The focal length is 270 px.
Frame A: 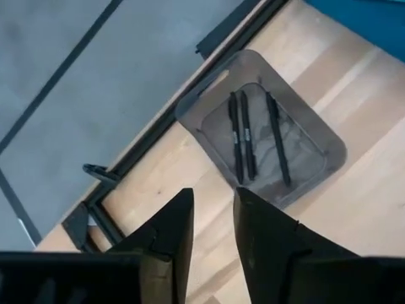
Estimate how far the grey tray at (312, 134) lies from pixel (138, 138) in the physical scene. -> approx. 10.9 inches
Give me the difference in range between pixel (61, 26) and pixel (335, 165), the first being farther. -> approx. 54.9 inches
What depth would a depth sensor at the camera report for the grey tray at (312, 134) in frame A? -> approx. 15.4 inches
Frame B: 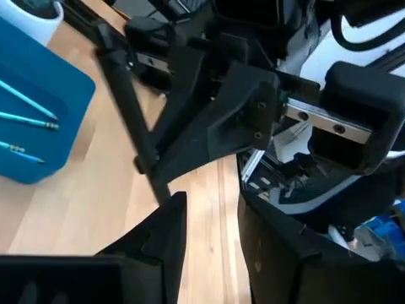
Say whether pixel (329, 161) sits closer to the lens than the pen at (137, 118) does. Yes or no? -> no
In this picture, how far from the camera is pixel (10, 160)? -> approx. 11.9 inches
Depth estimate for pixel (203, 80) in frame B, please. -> approx. 6.8 inches
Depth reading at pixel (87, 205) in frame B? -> approx. 15.6 inches
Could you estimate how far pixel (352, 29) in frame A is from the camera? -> approx. 16.1 inches
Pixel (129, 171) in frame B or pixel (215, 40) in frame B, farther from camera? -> pixel (129, 171) in frame B
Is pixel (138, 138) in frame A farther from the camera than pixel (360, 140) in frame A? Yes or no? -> yes
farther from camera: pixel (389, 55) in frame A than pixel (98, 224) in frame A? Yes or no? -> no
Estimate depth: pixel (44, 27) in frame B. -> approx. 16.1 inches
